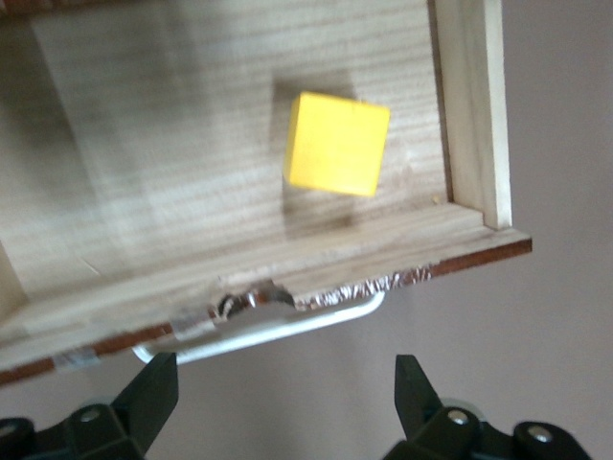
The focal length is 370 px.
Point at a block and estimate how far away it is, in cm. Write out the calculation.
Pixel: (337, 144)
Edges: (328, 190), (343, 99)
Apparent size = √((343 - 328)² + (190 - 99)²) = 92 px
Physical size ≈ 4.9 cm
Distance from the camera = focal length · physical size / apparent size = 370 · 4.9 / 92 = 19.7 cm
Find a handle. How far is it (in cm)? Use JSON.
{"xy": [277, 323], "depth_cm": 24.3}
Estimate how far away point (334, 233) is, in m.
0.255
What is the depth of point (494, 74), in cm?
20.2
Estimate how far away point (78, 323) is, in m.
0.213
